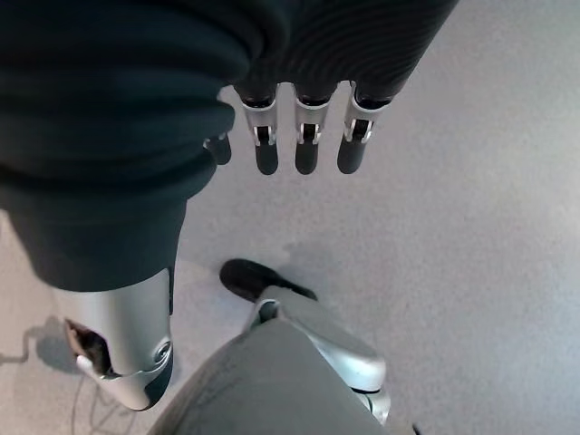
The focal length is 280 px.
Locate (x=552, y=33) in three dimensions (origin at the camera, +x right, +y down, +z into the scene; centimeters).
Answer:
(59.6, -43.0, 60.6)

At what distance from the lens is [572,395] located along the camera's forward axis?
510 millimetres

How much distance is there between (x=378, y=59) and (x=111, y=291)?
10.4 cm

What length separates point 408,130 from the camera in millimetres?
587

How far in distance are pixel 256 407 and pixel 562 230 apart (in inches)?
27.53

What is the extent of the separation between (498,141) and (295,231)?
1.461 ft

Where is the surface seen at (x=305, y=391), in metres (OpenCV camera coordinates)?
(0.016, 0.089, 0.161)

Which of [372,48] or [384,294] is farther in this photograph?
[384,294]

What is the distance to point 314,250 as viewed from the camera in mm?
563

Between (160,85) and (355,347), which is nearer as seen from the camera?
(160,85)

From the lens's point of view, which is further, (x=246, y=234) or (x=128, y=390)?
(x=246, y=234)

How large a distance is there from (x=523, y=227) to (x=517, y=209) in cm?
3.5

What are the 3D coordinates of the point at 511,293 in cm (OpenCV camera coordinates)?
(43.9, 11.6, 53.9)

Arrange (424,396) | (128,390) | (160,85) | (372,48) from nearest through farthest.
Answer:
1. (160,85)
2. (372,48)
3. (128,390)
4. (424,396)

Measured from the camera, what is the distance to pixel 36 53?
4.5 centimetres

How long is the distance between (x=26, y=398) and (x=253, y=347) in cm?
60.9

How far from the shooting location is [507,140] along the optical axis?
57.8cm

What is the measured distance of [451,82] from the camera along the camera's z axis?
0.60m

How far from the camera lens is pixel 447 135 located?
58.3cm

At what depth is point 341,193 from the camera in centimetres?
57.6

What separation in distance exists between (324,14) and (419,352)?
595 millimetres

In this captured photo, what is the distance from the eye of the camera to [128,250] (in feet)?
0.25

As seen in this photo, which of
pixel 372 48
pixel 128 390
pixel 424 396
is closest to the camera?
pixel 372 48
